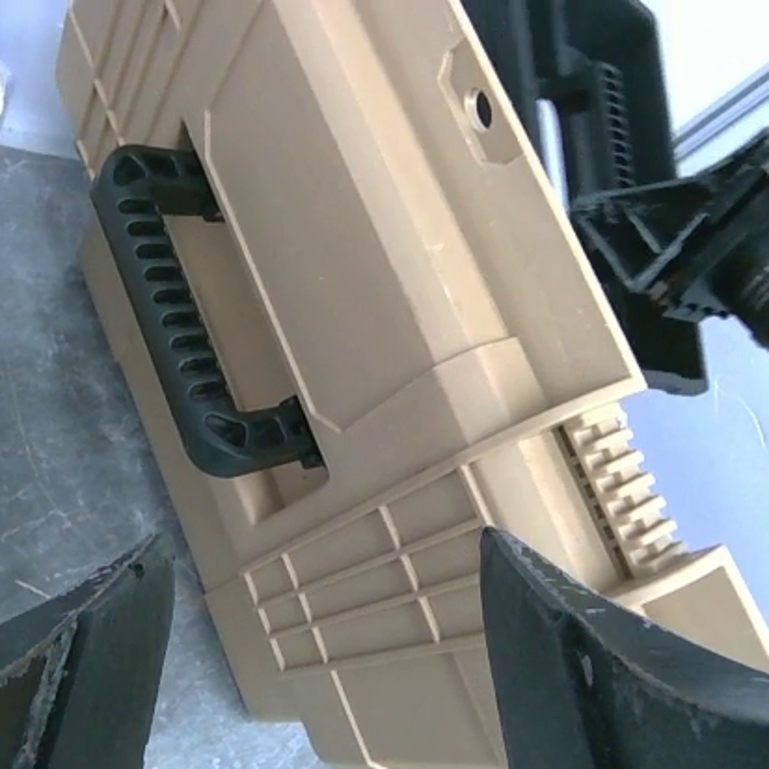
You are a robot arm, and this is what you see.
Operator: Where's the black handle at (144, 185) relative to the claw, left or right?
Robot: Left
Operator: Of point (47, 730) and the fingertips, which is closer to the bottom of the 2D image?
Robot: Point (47, 730)
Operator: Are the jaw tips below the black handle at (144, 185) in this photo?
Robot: Yes
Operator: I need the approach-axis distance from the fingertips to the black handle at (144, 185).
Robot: Approx. 18.3 cm
